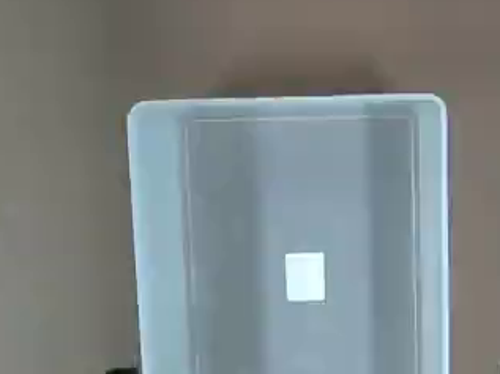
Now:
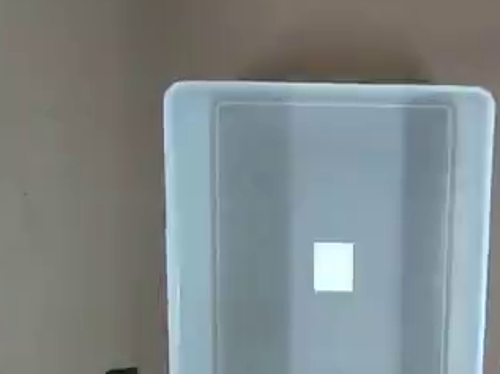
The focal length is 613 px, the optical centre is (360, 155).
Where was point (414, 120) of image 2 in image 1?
[377, 130]
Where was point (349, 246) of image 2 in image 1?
[319, 256]
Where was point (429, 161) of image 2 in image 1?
[394, 169]
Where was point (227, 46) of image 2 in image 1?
[192, 67]
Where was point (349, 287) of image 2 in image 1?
[321, 297]
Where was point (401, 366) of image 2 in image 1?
[377, 373]
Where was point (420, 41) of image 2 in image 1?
[379, 53]
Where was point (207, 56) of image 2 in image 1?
[173, 77]
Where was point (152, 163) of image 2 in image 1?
[123, 183]
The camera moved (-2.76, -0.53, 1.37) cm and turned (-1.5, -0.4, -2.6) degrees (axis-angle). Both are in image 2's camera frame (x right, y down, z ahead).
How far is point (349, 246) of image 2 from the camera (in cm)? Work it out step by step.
Same point in image 1: (319, 256)
Lens distortion: small
Corrected for the turn = (319, 256) rotated by (1.5, 0.4, 2.6) degrees = (319, 238)
Shift in x = 319 - 349 = -30 px
Pixels from centre = 319 - 360 = -41 px
Depth = (focal length * move right - pixels from centre * move ahead) / shift = (613 * (-2.76) - (-41) * 1.37) / (-30) = (-1691.88 - (-56.17)) / (-30) = -1635.71 / (-30) = 54.5 cm
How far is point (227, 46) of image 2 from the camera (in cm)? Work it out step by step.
Same point in image 1: (192, 67)
Lens distortion: small
Corrected for the turn = (192, 67) rotated by (1.5, 0.4, 2.6) degrees = (200, 43)
Shift in x = 200 - 227 = -27 px
Pixels from centre = 200 - 360 = -160 px
Depth = (focal length * move right - pixels from centre * move ahead) / shift = (613 * (-2.76) - (-160) * 1.37) / (-27) = (-1691.88 - (-219.2)) / (-27) = -1472.68 / (-27) = 54.5 cm
